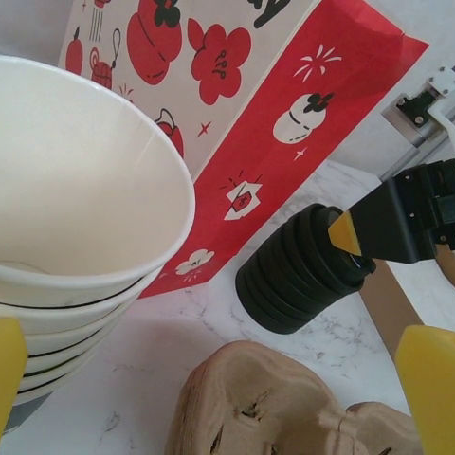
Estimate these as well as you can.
Q1. Bucketing x into two bins where bin 0 is the left half, which does the top cup seen at <50, 194> fall in, column 0 or column 1?
A1. Column 0.

Q2. Which side edge, left or right, could the top cup seen at <50, 194> reach only after the longer sideways trip?
A2. Right.

